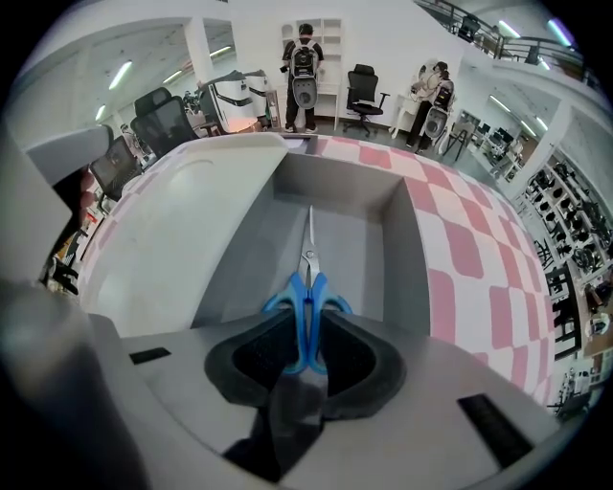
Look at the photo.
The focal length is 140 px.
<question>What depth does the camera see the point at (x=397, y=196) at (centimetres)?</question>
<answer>13.3 cm.</answer>
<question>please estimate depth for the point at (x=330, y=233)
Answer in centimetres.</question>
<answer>15.2 cm.</answer>
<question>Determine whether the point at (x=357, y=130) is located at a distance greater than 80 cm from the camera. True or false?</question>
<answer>True.</answer>
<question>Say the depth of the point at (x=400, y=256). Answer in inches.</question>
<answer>4.3 in.</answer>
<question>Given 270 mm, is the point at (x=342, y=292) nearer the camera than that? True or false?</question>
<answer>True.</answer>
